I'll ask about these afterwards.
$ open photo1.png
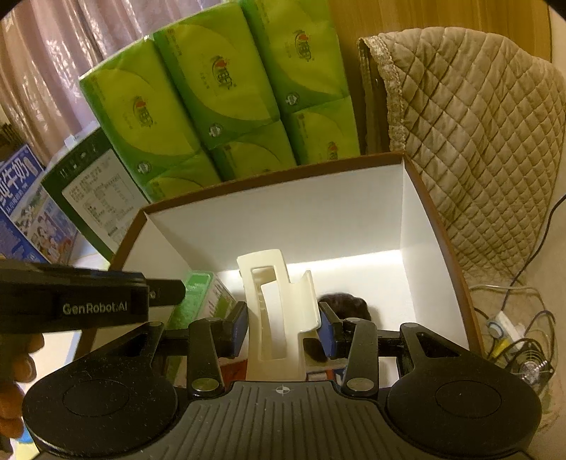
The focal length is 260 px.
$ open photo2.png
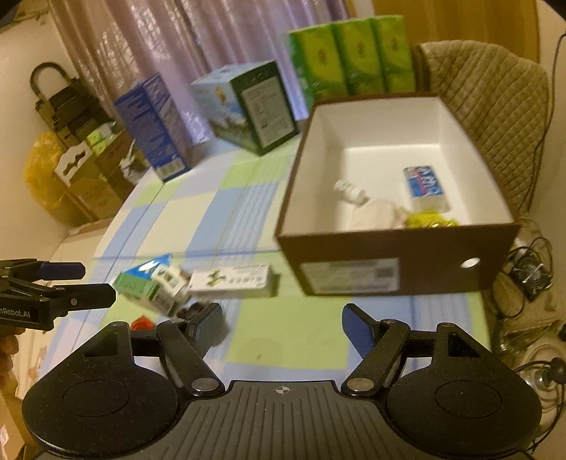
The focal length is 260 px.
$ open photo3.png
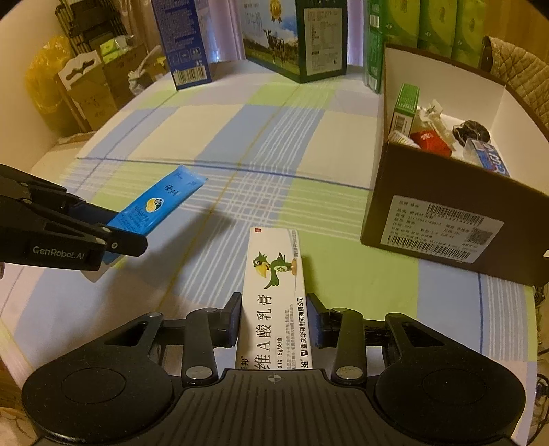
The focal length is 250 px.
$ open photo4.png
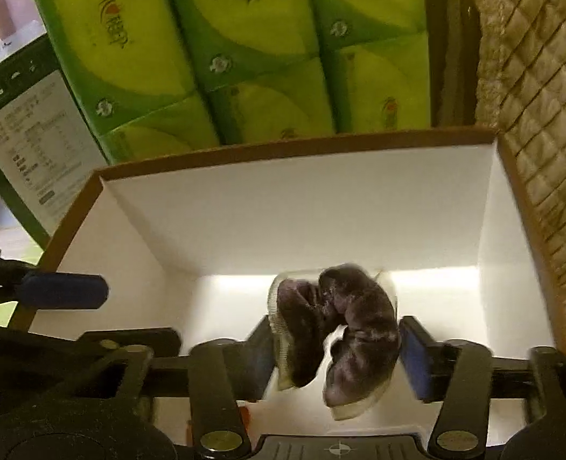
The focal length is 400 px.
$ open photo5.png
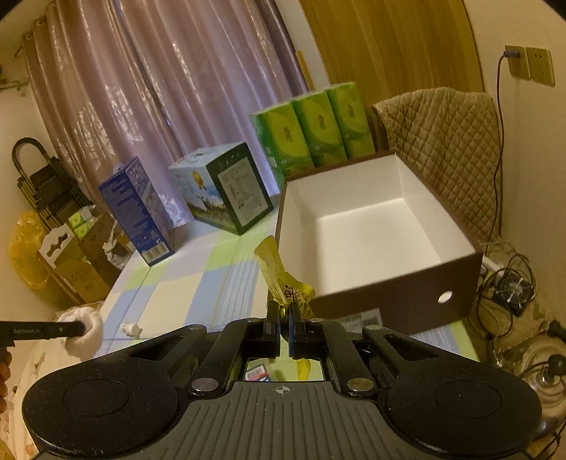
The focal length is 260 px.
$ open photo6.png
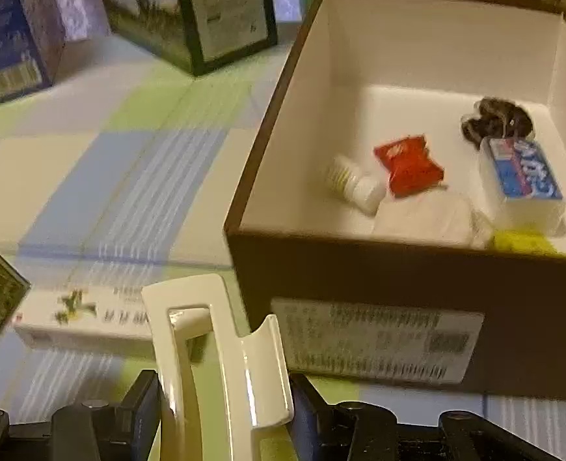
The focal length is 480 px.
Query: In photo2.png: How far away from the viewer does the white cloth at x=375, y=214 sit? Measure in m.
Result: 0.334 m.
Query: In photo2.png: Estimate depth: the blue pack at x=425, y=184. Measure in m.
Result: 0.351 m.
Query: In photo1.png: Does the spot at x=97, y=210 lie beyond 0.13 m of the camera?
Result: Yes.
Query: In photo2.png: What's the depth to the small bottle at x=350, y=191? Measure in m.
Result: 0.405 m.
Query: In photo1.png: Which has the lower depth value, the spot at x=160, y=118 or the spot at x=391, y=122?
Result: The spot at x=160, y=118.
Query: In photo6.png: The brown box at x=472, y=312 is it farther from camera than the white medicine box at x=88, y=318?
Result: No.
